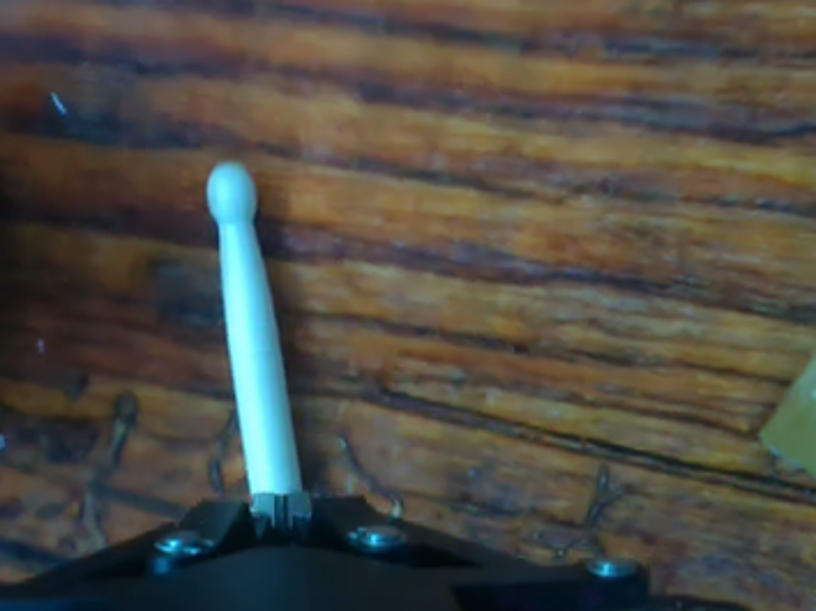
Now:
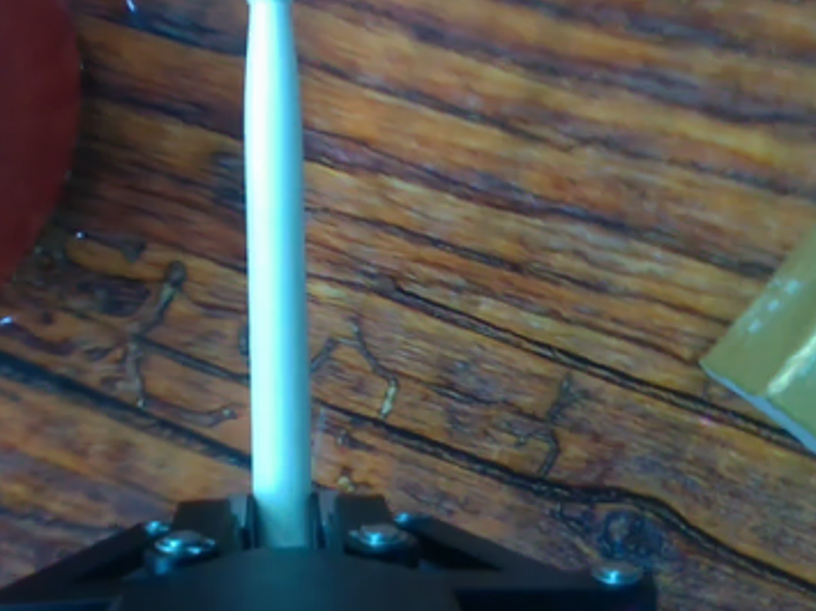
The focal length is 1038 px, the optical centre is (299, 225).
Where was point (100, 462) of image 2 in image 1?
out of view
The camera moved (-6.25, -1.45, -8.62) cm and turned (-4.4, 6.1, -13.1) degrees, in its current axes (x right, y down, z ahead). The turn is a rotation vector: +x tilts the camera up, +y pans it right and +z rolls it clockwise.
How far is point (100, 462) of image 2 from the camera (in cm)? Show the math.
Match in image 1: out of view, so can't triangulate
Estimated depth ≈ 35.4 cm
